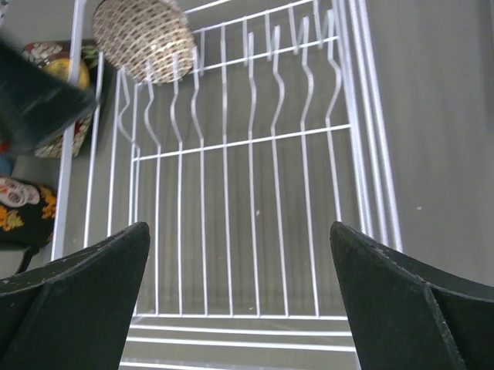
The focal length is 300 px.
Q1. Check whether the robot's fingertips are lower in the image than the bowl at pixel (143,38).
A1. Yes

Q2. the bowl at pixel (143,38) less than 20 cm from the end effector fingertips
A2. No

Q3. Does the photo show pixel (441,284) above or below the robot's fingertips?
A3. Below

